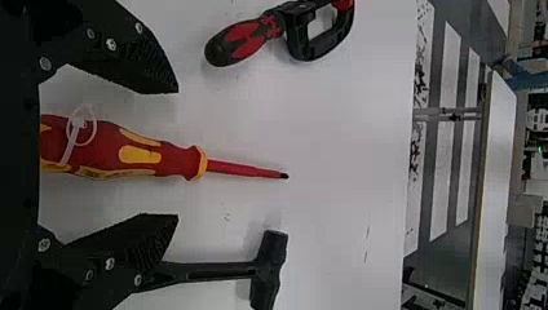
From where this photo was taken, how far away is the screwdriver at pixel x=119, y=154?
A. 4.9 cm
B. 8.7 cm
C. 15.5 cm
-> C
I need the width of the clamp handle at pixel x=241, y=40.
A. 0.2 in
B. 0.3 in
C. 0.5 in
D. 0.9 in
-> D
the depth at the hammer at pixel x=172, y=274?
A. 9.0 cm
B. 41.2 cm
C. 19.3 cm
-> C
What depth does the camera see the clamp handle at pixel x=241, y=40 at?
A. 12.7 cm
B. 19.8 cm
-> B
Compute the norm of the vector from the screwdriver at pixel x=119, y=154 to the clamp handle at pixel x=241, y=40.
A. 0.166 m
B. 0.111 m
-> B
